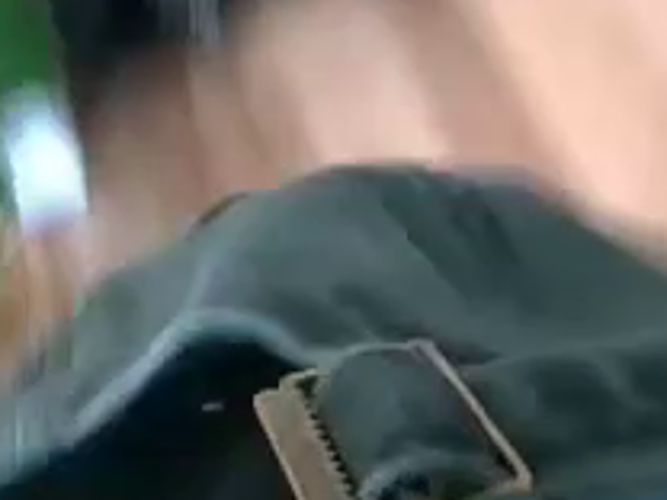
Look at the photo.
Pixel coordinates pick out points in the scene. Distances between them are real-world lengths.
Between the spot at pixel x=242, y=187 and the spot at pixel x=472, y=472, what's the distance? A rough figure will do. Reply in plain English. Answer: Measured in 3D, the distance from the spot at pixel x=242, y=187 to the spot at pixel x=472, y=472 is 0.46 m.
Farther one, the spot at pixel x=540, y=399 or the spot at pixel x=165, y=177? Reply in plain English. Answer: Checking the spot at pixel x=540, y=399 against the spot at pixel x=165, y=177, the farther from the camera turns out to be the spot at pixel x=165, y=177.
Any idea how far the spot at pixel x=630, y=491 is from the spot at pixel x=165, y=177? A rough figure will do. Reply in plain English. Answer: distance from the spot at pixel x=630, y=491 to the spot at pixel x=165, y=177 is roughly 0.48 m
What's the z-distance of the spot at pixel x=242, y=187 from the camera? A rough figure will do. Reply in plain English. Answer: The camera is separated from the spot at pixel x=242, y=187 by 0.54 m.
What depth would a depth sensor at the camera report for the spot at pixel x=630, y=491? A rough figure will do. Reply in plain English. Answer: From the viewpoint of this photo, the spot at pixel x=630, y=491 is 0.10 m away.
